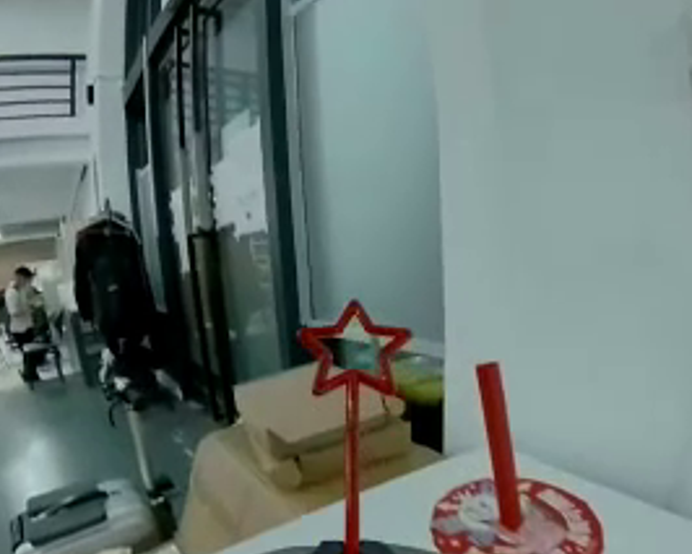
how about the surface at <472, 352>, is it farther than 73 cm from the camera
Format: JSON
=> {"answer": false}
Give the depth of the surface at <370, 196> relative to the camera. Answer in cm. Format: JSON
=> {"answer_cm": 120.2}
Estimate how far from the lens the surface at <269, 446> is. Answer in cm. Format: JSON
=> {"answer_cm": 52.2}
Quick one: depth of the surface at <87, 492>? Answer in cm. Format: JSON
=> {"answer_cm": 68.8}
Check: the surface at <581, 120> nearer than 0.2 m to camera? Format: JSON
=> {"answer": false}
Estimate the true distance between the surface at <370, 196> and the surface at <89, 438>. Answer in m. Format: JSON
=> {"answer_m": 2.465}
